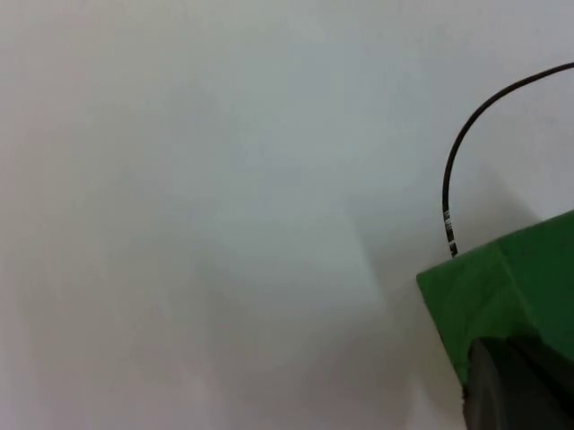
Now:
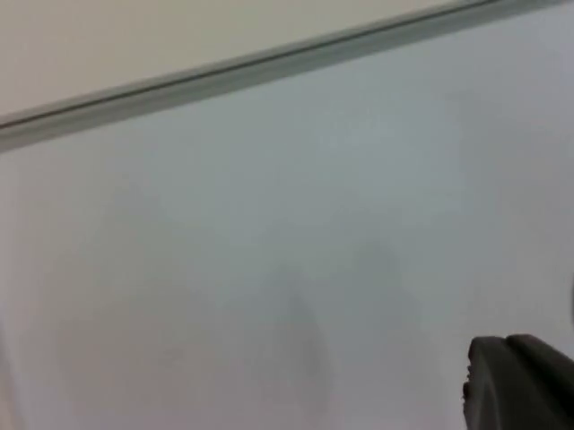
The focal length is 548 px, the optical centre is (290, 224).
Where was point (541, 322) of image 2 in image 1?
[405, 206]
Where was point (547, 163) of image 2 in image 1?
[429, 16]
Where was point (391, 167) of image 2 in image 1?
[229, 14]
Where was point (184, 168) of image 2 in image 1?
out of view
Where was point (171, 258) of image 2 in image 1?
out of view
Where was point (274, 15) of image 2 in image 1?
out of view
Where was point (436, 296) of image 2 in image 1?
[275, 174]
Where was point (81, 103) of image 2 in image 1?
out of view
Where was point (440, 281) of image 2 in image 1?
[282, 157]
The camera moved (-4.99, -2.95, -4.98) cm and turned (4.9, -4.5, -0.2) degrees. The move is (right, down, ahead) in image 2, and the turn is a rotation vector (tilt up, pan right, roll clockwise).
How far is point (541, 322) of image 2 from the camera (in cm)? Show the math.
Match in image 1: (405, 206)
Lens distortion: small
Corrected for the turn = (405, 206) rotated by (-4.9, 4.5, 0.2) degrees = (451, 254)
Parallax in x = 451 - 541 = -90 px
Pixels from centre = 451 - 290 = 161 px
Depth = (focal length * move right - pixels from centre * move ahead) / parallax = (548 * (-4.99) - 161 * (-4.98)) / (-90) = (-2734.52 - (-801.78)) / (-90) = -1932.74 / (-90) = 21.5 cm
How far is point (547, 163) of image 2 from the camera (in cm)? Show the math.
Match in image 1: (429, 16)
Lens distortion: small
Corrected for the turn = (429, 16) rotated by (-4.9, 4.5, 0.2) degrees = (472, 65)
Parallax in y = 65 - 163 = -98 px
Pixels from centre = 65 - 224 = -159 px
Depth = (focal length * move down - pixels from centre * move ahead) / parallax = (548 * (-2.95) - (-159) * (-4.98)) / (-98) = (-1616.6 - 791.82) / (-98) = -2408.42 / (-98) = 24.6 cm
